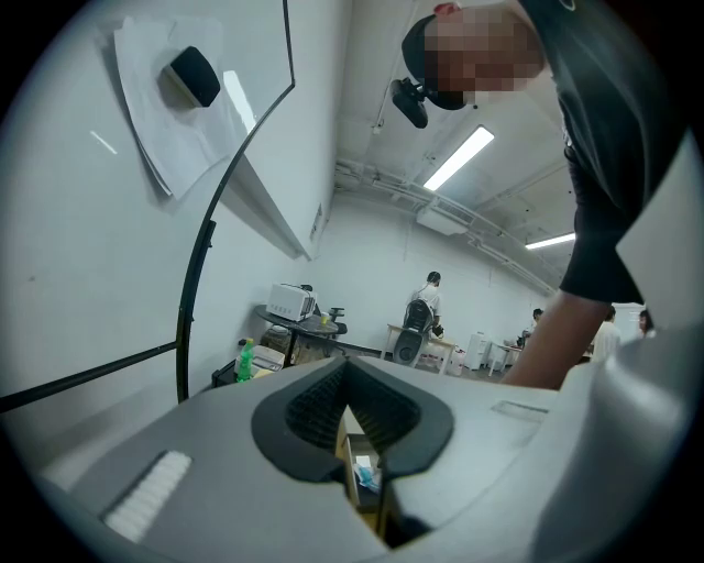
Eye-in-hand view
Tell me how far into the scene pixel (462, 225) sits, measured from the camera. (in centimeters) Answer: Roughly 281.6 centimeters.
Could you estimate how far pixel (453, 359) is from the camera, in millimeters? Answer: Its depth is about 2916 millimeters.
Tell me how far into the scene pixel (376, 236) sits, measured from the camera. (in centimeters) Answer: About 327.7 centimeters from the camera.
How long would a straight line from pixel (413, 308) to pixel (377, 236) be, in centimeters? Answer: Just about 182.6 centimeters.
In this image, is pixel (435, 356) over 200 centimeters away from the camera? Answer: Yep.
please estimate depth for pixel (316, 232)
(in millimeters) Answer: Approximately 2611 millimeters.
